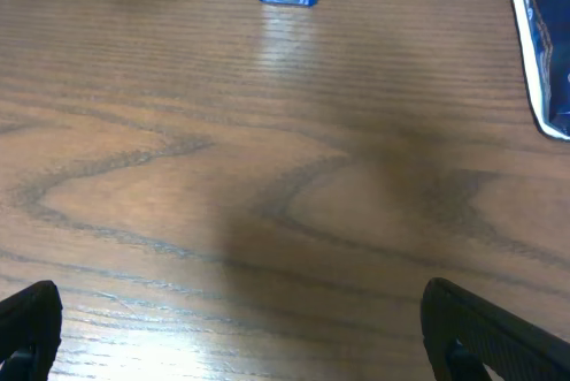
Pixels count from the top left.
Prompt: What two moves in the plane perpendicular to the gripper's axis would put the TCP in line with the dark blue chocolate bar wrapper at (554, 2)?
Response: right by 18.3 centimetres / up by 7.1 centimetres

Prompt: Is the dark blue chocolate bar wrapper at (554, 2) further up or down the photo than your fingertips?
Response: up

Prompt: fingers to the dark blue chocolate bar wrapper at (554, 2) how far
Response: ~25.6 centimetres

